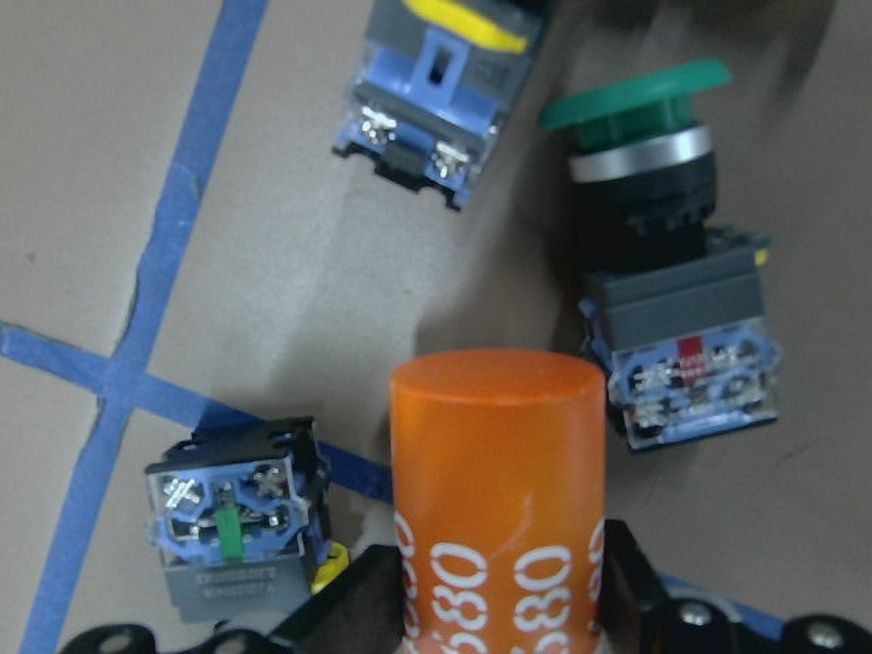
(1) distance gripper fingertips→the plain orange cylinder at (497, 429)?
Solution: 0.063 m
